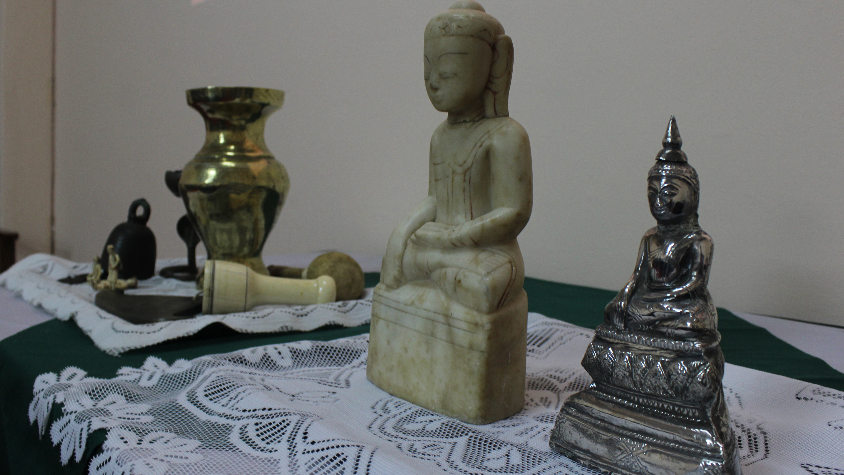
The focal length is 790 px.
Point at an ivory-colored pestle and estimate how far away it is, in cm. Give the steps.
Pixel: (258, 289)
Opposite edges: (203, 287), (335, 292)
Apparent size = √((335 - 203)² + (292 - 287)²) = 132 px
Physical size ≈ 15.4 cm
Depth = focal length · physical size / apparent size = 790 · 15.4 / 132 = 92.2 cm
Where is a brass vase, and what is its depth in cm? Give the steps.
Pixel: (233, 174)
Opposite edges: (233, 88), (237, 262)
Apparent size = √((237 - 233)² + (262 - 88)²) = 174 px
Physical size ≈ 22.7 cm
Depth = focal length · physical size / apparent size = 790 · 22.7 / 174 = 103.1 cm
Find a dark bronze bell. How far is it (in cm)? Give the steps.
Pixel: (133, 244)
Opposite edges: (129, 277), (139, 199)
Apparent size = √((139 - 129)² + (277 - 199)²) = 79 px
Physical size ≈ 10.9 cm
Depth = focal length · physical size / apparent size = 790 · 10.9 / 79 = 109.0 cm
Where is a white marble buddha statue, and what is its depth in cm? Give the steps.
Pixel: (461, 236)
Opposite edges: (446, 413), (476, 4)
Apparent size = √((476 - 446)² + (413 - 4)²) = 410 px
Physical size ≈ 35.0 cm
Depth = focal length · physical size / apparent size = 790 · 35.0 / 410 = 67.4 cm
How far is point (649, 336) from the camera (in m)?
0.574
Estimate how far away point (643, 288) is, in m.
0.591
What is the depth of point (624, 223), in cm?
116.6
